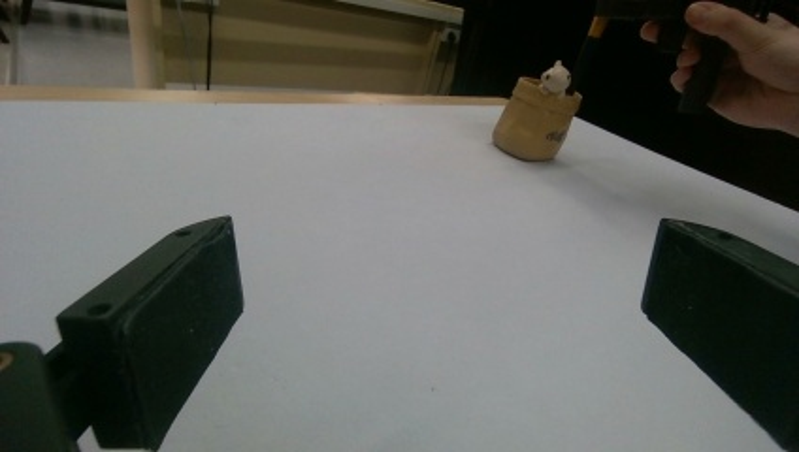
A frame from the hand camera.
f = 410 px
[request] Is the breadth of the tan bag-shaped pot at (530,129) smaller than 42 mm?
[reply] No.
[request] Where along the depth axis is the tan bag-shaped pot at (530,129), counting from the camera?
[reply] About 443 mm.
